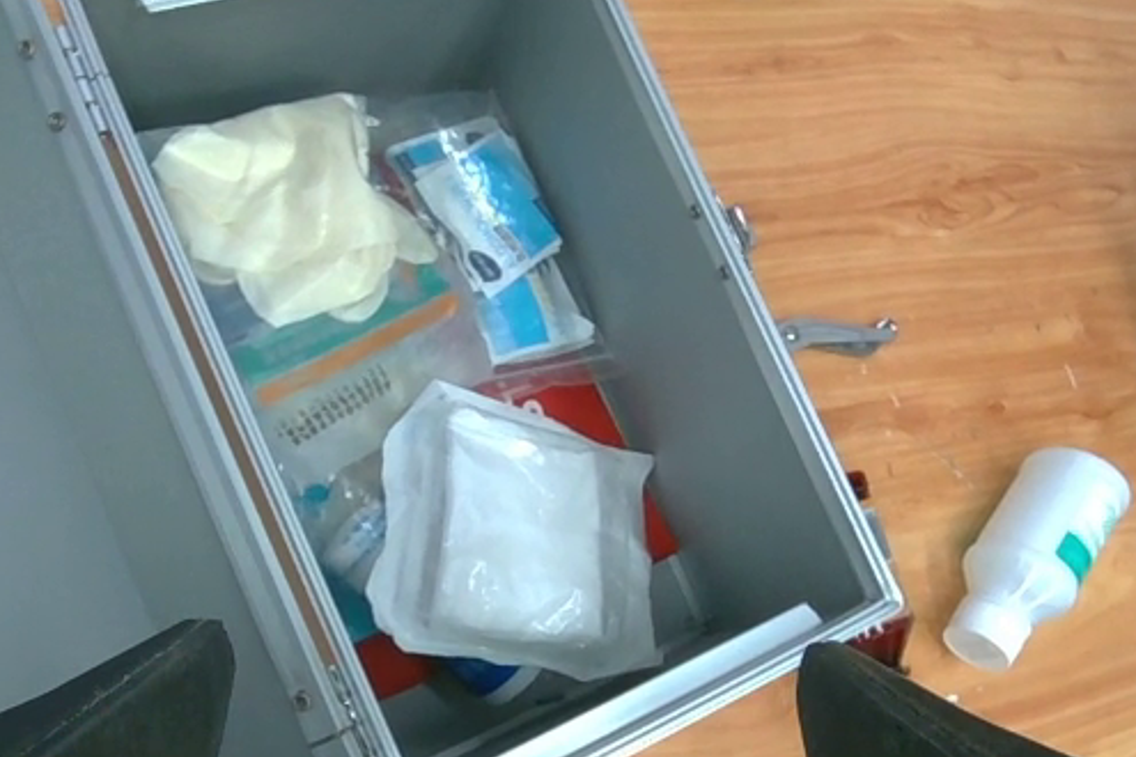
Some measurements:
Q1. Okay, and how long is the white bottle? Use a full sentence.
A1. The span of the white bottle along its longest direction is 105 mm.

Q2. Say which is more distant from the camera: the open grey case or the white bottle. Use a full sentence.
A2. Of the open grey case and the white bottle, the one farther from the camera is the white bottle.

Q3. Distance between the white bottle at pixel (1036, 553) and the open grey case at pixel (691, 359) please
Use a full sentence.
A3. Measured point to point, the white bottle and the open grey case are 181 mm apart.

